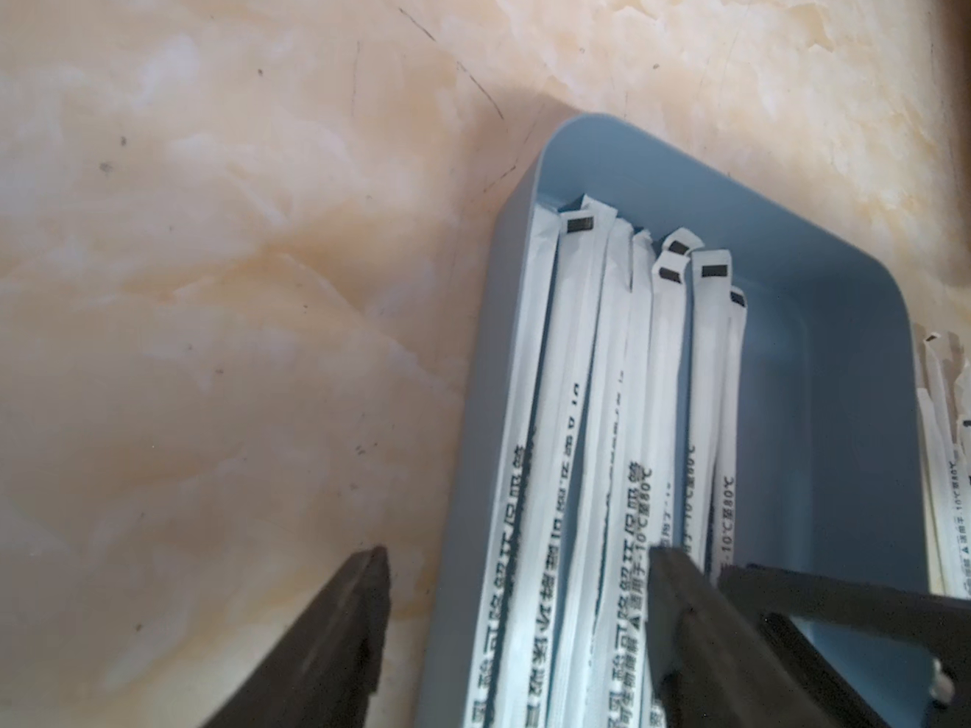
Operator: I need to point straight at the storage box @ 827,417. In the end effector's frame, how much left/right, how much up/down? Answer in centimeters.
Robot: Right: 14.1 cm, down: 5.8 cm.
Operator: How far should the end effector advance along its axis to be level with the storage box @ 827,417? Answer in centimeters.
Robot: 11.2 cm.
